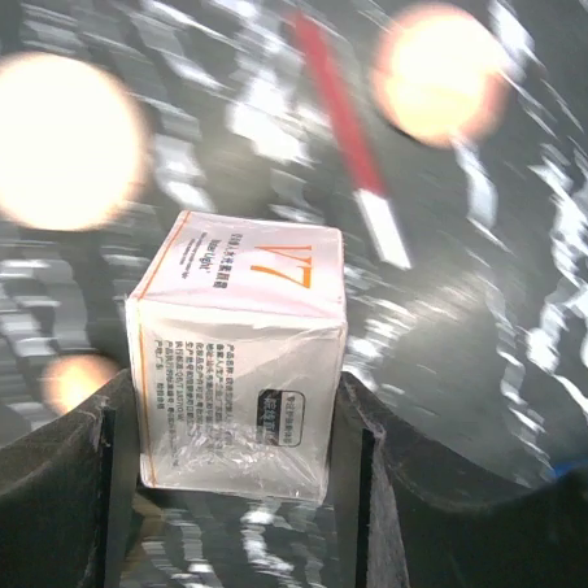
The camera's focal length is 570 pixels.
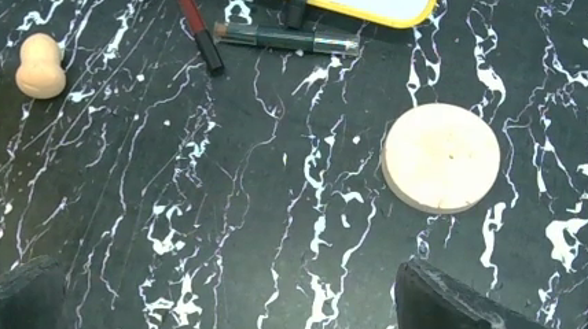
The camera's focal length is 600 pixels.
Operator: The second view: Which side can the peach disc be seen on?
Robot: Right
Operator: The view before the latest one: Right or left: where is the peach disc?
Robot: Left
